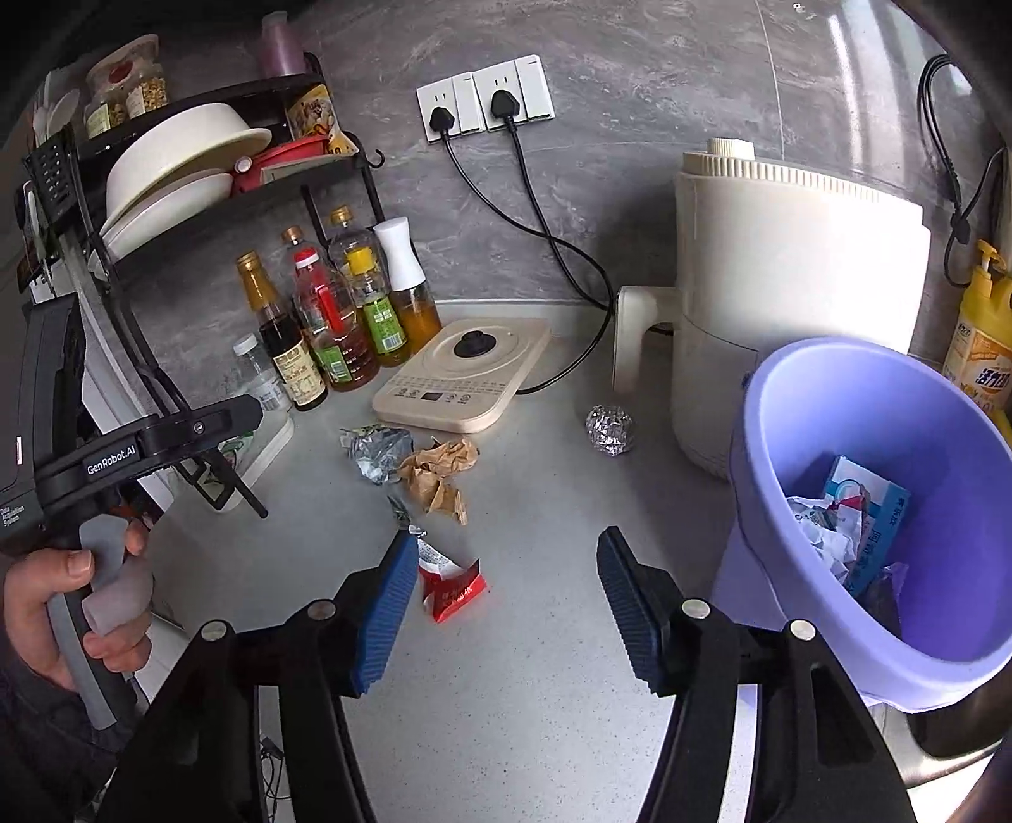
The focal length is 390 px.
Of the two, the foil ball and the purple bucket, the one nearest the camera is the purple bucket.
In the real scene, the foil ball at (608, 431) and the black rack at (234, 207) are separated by 460 mm, point to point.
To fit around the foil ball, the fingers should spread 43 mm.
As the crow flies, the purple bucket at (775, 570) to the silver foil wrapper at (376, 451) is 327 mm.
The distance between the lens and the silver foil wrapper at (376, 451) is 348 mm.
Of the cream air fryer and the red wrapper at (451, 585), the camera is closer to the cream air fryer.
